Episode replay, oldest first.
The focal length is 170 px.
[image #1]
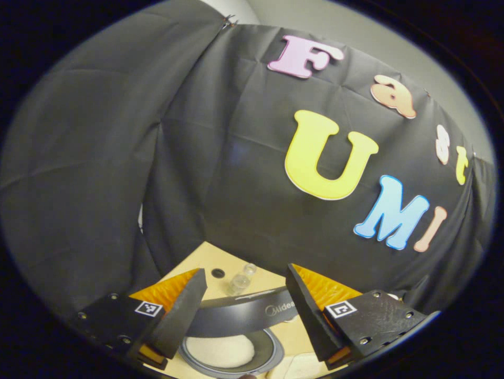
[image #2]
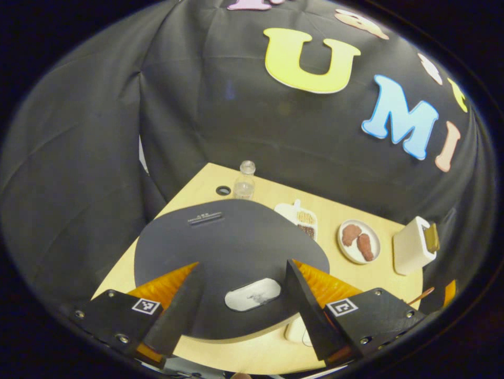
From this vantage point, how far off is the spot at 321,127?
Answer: about 0.570 metres
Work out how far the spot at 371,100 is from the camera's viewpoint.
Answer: about 0.427 metres
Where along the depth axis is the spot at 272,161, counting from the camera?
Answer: about 0.729 metres
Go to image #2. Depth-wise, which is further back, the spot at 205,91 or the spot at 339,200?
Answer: the spot at 339,200
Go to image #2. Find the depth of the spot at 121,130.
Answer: about 0.547 metres
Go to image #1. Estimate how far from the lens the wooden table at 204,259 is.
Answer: about 0.684 metres
